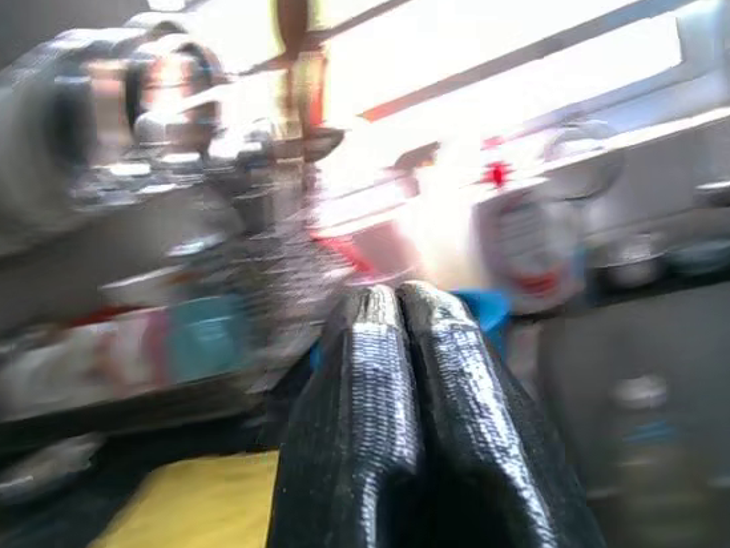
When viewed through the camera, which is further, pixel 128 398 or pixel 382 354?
pixel 128 398

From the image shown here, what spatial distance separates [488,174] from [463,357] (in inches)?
19.95

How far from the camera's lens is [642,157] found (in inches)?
20.98

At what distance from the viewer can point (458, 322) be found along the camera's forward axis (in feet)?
0.247

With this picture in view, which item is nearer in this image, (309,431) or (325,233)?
(309,431)

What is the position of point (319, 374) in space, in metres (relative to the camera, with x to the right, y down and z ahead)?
(-0.006, 0.013, 0.070)

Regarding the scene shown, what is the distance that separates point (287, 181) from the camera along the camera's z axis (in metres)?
0.521

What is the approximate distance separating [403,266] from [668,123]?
0.324 metres

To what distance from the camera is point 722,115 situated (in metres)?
0.488

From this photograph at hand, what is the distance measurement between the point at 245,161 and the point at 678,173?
0.420m

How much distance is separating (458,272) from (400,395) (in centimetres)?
53.0

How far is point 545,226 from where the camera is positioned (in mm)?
537

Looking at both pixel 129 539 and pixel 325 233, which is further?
pixel 325 233

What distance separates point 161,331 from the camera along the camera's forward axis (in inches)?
21.11

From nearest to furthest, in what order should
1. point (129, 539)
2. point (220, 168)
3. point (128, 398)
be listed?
1. point (129, 539)
2. point (220, 168)
3. point (128, 398)

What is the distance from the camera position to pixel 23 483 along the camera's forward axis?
0.523 metres

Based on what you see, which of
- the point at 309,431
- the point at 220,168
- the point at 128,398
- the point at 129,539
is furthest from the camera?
the point at 128,398

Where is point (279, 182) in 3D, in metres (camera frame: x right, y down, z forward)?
(-0.084, -0.088, 0.515)

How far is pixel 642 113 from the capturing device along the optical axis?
59.2 cm

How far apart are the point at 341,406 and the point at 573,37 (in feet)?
2.044

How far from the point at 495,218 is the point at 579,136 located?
0.123 m

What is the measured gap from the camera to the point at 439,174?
576 mm

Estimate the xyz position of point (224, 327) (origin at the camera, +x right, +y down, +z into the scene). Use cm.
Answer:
(-13.7, 5.3, 50.8)
